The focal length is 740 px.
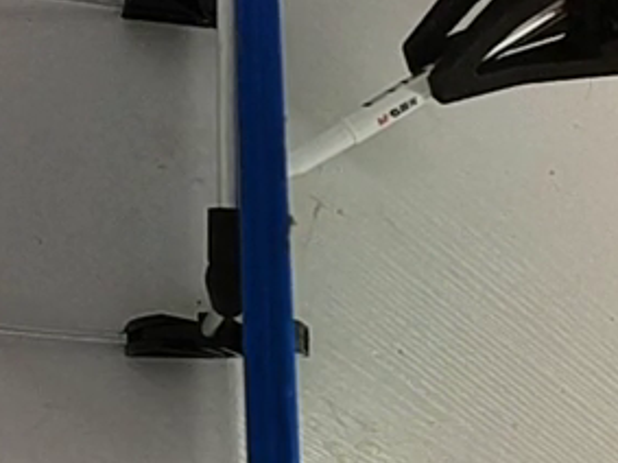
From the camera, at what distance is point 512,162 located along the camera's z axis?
391mm

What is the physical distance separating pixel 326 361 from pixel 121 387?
3.50 inches

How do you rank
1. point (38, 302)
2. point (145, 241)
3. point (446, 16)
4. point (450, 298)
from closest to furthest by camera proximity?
point (446, 16) < point (38, 302) < point (145, 241) < point (450, 298)

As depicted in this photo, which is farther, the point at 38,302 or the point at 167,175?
the point at 167,175

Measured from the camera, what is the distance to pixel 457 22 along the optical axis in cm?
23.8

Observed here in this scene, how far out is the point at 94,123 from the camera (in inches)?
12.32

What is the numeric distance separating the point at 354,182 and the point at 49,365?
0.535 ft

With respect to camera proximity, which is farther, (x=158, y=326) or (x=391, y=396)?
(x=391, y=396)

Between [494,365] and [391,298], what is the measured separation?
6.3 cm

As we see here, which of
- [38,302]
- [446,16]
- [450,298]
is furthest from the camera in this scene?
[450,298]

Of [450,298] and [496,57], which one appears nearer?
[496,57]

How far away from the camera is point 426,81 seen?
0.776 feet

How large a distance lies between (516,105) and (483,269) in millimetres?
103

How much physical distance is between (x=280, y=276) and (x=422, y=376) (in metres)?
0.264

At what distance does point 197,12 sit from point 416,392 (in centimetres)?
20.0

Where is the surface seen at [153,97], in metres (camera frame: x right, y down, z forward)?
(-0.070, -0.060, 0.326)

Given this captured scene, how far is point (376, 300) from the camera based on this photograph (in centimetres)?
33.7

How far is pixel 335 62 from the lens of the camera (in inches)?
14.52

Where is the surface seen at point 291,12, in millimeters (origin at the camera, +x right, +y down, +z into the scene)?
(-9, -112, 369)

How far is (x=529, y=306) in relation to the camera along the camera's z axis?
14.45 inches

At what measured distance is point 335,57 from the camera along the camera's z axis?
1.214 feet

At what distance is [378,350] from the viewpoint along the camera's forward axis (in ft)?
1.082

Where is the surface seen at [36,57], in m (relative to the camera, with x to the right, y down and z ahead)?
(-0.122, -0.077, 0.311)
